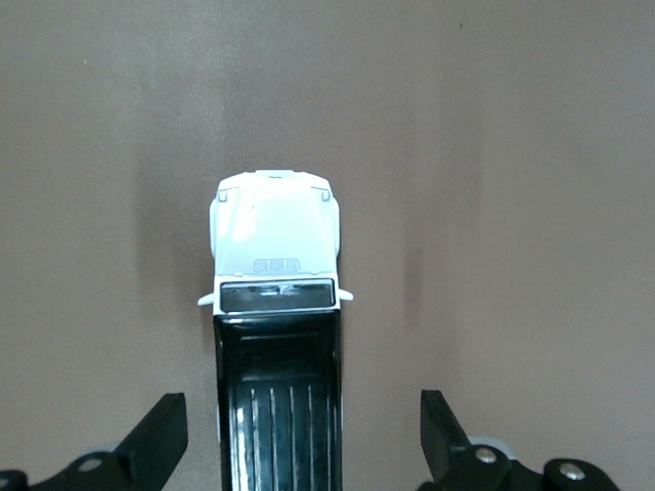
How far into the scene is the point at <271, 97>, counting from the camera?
17.4 cm.
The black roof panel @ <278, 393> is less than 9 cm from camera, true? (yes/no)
No.
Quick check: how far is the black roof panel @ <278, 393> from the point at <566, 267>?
15.9 cm.
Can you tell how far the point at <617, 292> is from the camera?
20.8 cm.
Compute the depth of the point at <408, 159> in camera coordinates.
18.5 cm.
